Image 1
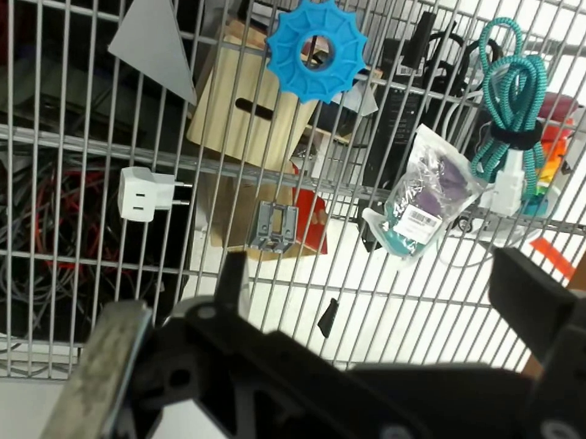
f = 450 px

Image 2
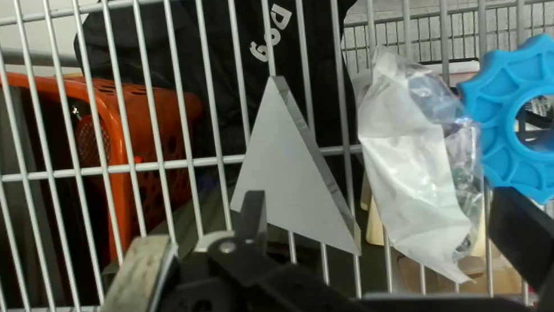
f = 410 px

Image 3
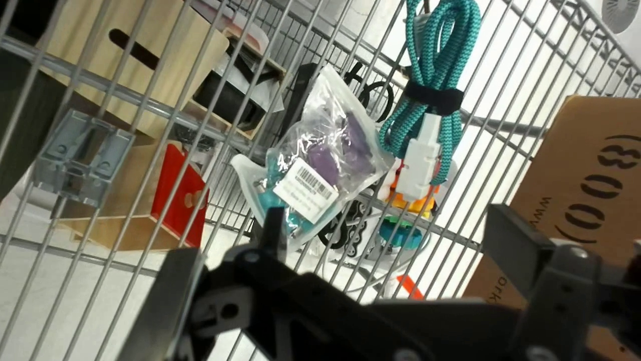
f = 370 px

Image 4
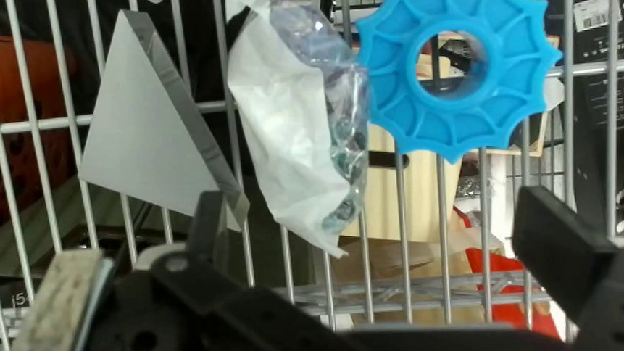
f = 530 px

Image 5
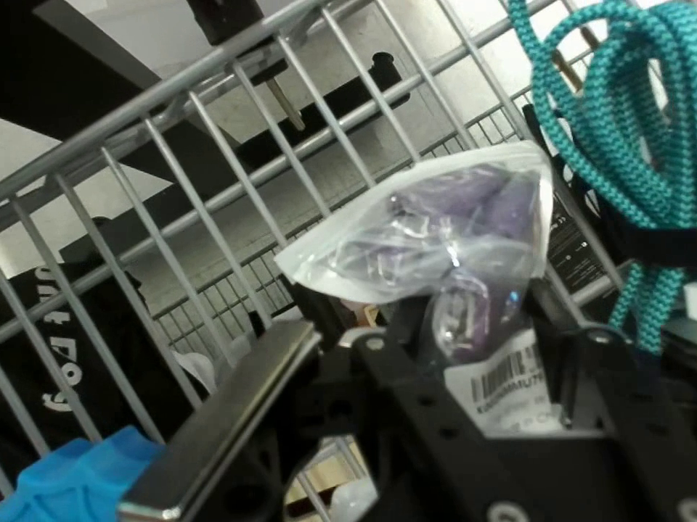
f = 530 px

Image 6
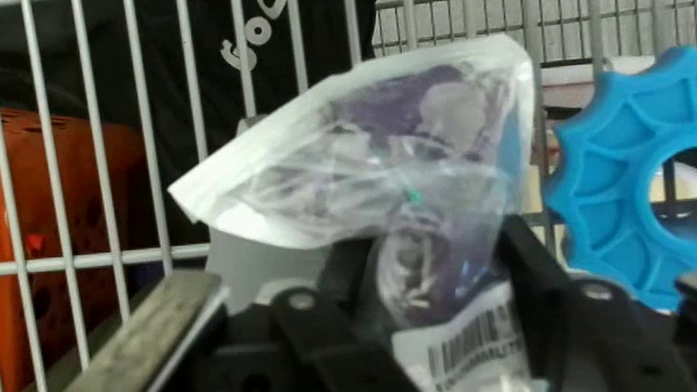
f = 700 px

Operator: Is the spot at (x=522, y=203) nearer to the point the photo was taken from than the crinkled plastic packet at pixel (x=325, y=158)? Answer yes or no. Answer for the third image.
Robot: no
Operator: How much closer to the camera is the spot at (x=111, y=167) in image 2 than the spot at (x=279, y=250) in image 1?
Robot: 167 millimeters
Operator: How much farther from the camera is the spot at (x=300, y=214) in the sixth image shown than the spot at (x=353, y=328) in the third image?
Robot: 98 millimeters
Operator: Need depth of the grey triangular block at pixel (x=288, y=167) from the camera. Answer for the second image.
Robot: ~222 millimeters
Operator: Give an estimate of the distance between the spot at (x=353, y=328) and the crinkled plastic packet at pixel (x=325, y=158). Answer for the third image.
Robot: ~218 millimeters
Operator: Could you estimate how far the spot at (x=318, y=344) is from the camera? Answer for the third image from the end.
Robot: ~85 millimeters
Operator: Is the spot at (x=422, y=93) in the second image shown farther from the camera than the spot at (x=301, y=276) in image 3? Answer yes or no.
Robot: yes
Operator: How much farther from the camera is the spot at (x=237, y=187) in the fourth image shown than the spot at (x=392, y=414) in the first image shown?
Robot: 177 millimeters
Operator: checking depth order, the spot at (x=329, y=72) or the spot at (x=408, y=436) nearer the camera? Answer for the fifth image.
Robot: the spot at (x=408, y=436)
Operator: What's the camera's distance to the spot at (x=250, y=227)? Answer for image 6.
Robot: ~175 millimeters
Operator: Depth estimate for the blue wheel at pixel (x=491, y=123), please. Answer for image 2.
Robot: ~202 millimeters
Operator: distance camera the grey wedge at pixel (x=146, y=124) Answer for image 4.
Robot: ~224 millimeters
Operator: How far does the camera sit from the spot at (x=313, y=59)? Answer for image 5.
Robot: ~934 millimeters
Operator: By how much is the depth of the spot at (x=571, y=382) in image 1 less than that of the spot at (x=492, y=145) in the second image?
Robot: 123 millimeters
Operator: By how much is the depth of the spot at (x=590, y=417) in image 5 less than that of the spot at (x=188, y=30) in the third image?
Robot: 328 millimeters
